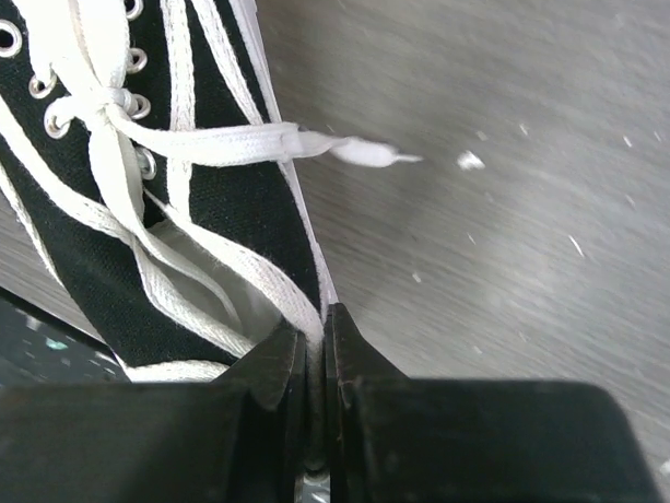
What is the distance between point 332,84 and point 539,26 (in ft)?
0.31

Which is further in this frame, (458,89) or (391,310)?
(391,310)

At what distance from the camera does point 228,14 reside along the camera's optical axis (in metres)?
0.11

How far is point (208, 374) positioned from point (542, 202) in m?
0.17

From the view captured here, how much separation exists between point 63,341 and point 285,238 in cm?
23.9

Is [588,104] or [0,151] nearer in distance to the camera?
[0,151]

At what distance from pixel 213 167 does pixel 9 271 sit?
0.815 feet

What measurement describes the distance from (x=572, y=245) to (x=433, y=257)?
6.5 cm

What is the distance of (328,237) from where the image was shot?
0.750 ft

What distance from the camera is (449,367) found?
229 millimetres

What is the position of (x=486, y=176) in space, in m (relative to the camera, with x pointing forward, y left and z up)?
(0.209, -0.073, 0.036)

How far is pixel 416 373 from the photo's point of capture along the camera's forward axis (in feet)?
0.77

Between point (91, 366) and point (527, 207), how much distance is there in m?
0.28

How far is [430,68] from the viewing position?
0.20 meters

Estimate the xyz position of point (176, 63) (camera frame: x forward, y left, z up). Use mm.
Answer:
(109, 41, 48)

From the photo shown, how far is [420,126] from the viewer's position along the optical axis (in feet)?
0.69

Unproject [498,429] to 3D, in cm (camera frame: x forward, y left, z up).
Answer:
(3.2, -1.2, -1.3)

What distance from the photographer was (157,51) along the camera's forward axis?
10.8 centimetres

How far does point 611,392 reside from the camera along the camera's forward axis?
216 mm

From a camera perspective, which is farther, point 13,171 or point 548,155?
point 548,155

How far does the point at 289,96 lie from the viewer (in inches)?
8.62
